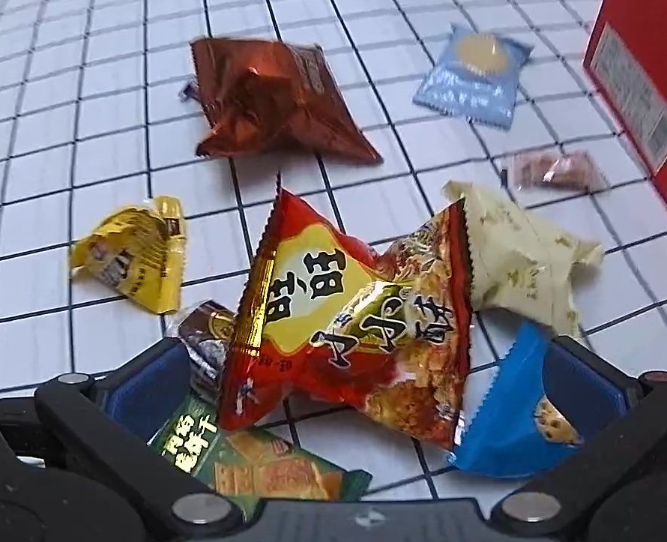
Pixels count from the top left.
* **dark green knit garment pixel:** not in view
* **lens-to-brown metallic foil packet near column 267, row 99 distance:** 27 cm
* **3D dist point column 94, row 238 to point column 306, row 104:** 12 cm
* **red-and-gold crinkled foil snack bag in frame:** true
* **estimated depth of point column 527, row 371:** 22 cm
